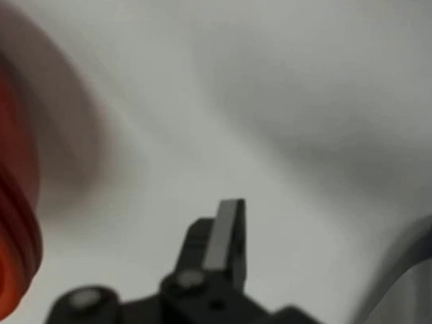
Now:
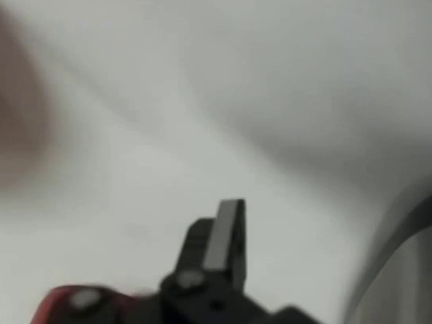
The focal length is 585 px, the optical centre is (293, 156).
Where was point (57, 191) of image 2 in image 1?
[99, 219]
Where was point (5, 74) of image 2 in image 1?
[72, 119]
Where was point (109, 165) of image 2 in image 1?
[151, 199]
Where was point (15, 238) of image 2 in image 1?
[52, 260]
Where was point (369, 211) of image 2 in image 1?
[376, 244]
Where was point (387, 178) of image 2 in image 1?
[393, 216]
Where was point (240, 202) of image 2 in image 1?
on the gripper
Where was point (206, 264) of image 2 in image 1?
on the gripper
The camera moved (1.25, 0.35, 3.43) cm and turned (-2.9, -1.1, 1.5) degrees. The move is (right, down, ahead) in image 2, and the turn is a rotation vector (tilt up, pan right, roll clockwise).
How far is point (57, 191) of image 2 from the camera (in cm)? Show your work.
In image 1: (99, 219)
Lens distortion: small
Corrected for the turn = (99, 219) rotated by (2.9, 1.1, -1.5) degrees = (114, 194)
Parallax in x = 114 - 57 = 57 px
Pixels from centre = 114 - 293 = -179 px
Depth = (focal length * move right - pixels from centre * move ahead) / parallax = (585 * 1.25 - (-179) * 3.43) / 57 = (731.25 - (-613.97)) / 57 = 1345.22 / 57 = 23.6 cm
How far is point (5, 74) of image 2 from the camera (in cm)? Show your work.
In image 1: (72, 119)
Lens distortion: small
Corrected for the turn = (72, 119) rotated by (2.9, 1.1, -1.5) degrees = (83, 95)
Parallax in x = 83 - 5 = 78 px
Pixels from centre = 83 - 293 = -210 px
Depth = (focal length * move right - pixels from centre * move ahead) / parallax = (585 * 1.25 - (-210) * 3.43) / 78 = (731.25 - (-720.3)) / 78 = 1451.55 / 78 = 18.6 cm
